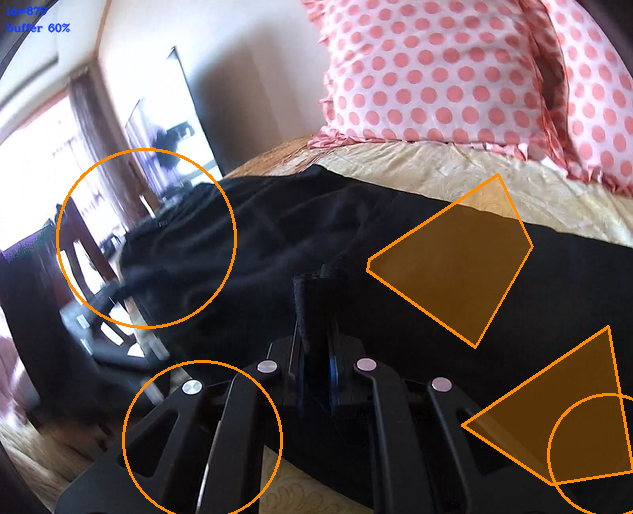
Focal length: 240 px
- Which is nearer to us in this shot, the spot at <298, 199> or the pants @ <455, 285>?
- The pants @ <455, 285>
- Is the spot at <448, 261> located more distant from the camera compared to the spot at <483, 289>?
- Yes
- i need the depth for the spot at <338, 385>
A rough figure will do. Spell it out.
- Seven centimetres
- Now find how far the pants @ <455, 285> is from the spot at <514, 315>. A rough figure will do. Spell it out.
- Four centimetres
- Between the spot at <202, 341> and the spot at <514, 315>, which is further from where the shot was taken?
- The spot at <202, 341>
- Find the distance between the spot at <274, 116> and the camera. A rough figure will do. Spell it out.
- Sixty-eight centimetres
